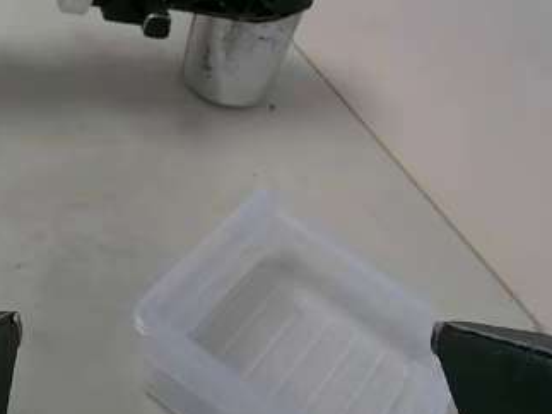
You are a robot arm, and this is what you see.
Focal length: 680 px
the spot at column 358, row 125 vs the spot at column 528, row 317 closest: The spot at column 528, row 317.
viewer distance to the spot at column 86, row 180: 0.30 metres.
the spot at column 226, row 106 to the spot at column 528, row 317 dist: 0.18 metres.
Distance (the spot at column 358, row 125, the spot at column 164, row 124): 0.11 metres.
